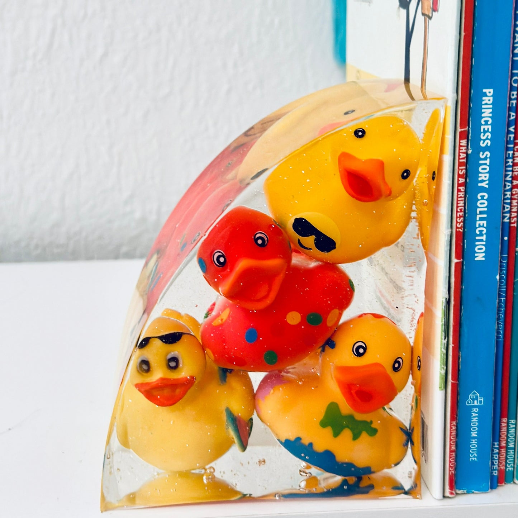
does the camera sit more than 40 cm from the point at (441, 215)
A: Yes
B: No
B

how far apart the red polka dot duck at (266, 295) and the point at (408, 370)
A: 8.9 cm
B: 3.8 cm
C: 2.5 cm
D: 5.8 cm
D

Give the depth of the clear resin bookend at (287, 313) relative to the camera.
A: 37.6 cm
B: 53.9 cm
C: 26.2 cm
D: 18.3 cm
C

